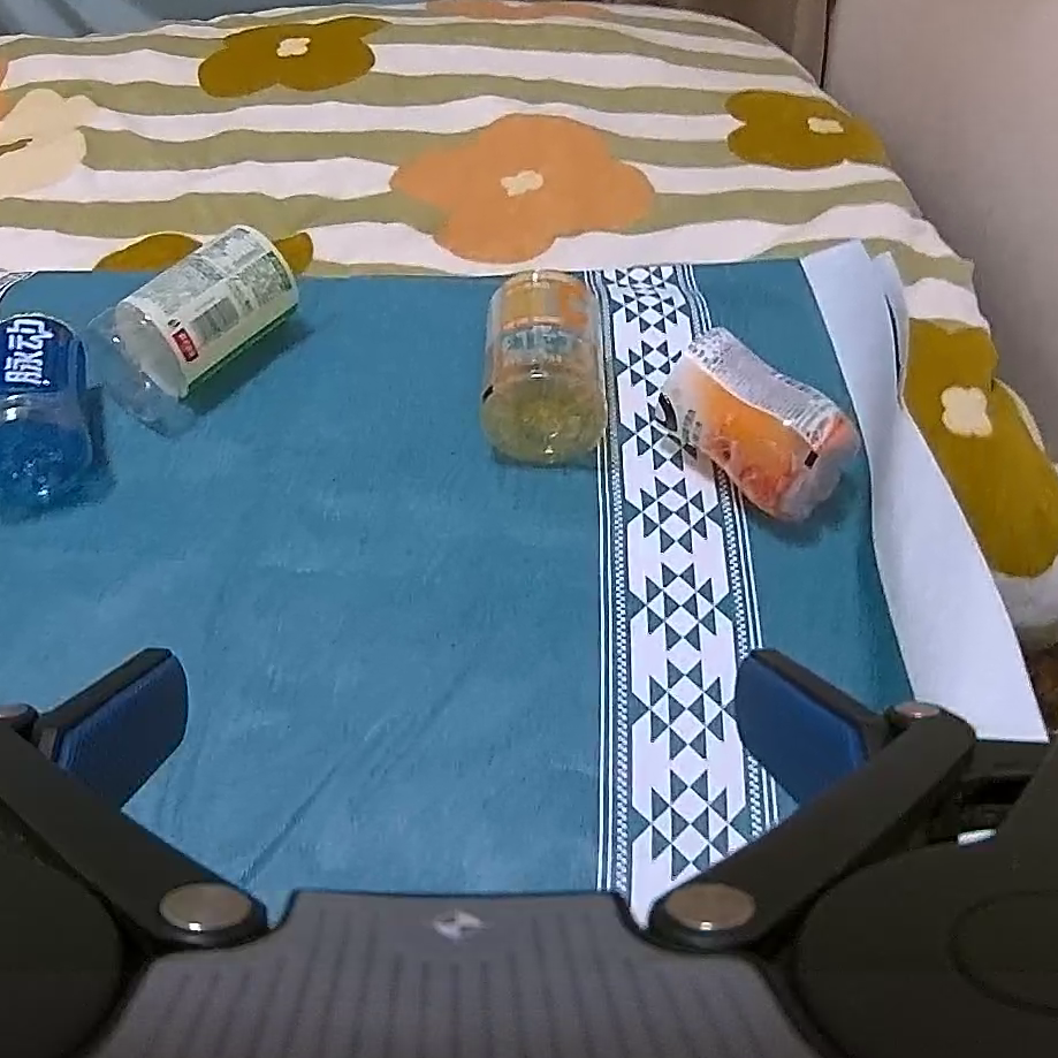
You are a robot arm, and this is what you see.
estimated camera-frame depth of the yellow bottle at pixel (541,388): 0.385 meters
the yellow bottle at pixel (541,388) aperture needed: 0.054 meters
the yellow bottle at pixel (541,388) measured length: 0.095 meters
